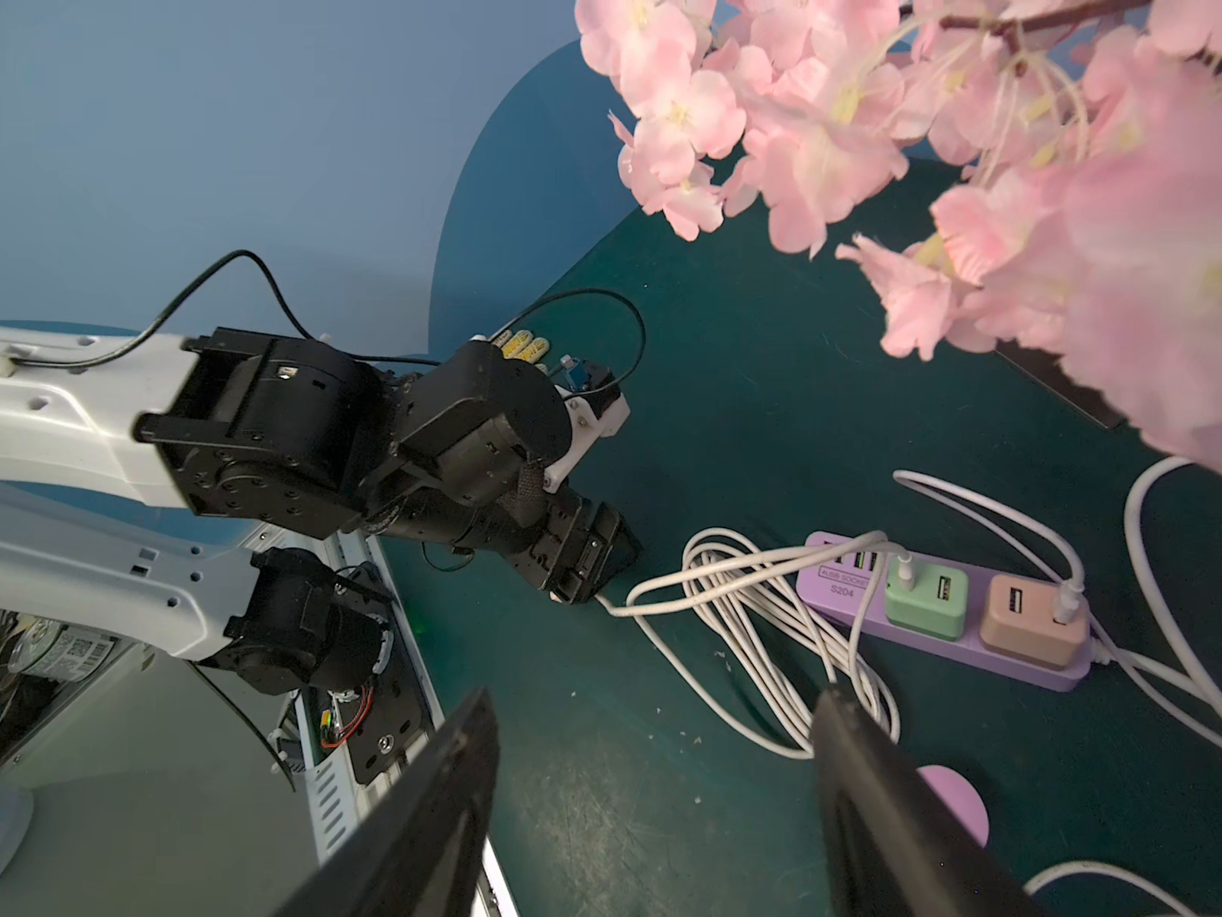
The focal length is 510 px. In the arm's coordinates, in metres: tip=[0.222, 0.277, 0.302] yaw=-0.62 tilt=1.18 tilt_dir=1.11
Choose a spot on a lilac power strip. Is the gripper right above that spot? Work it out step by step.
Lilac power strip: pixel (841, 586)
Going straight down, the gripper lands at: (830, 835)
Error right in the picture ≈ 0.037 m
Error up in the picture ≈ 0.127 m
Picture right, in the arm's axes = (cos(yaw), sin(yaw)) = (cos(-0.62), sin(-0.62)) = (0.814, -0.581)
Picture up, in the arm's axes = (-sin(yaw), cos(yaw)) = (0.581, 0.814)
Move = error right × picture right + error up × picture up = 0.037 × (0.814, -0.581) + 0.127 × (0.581, 0.814) = (0.104, 0.082) m
Target = tip + move = (0.222, 0.277) + (0.104, 0.082) = (0.326, 0.359) m
Length of the move = √(0.104² + 0.082²) = 0.132 m
Lined up (within 0.02 m)? 0.132 ≥ 0.02, so no
